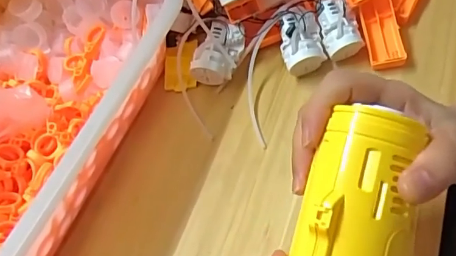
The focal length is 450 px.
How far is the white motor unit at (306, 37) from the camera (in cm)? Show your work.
Opposite edges: (291, 7), (308, 74)
Physical span ≈ 6.8 cm
Span in the image = √((308 − 291)² + (74 − 7)²) = 69 px
Depth = focal length × physical span / span in the image = 450 × 6.8 / 69 = 44.3 cm
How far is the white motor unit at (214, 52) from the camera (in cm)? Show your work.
Opposite edges: (230, 23), (204, 84)
Physical span ≈ 6.6 cm
Span in the image = √((230 − 204)² + (84 − 23)²) = 66 px
Depth = focal length × physical span / span in the image = 450 × 6.6 / 66 = 45.0 cm
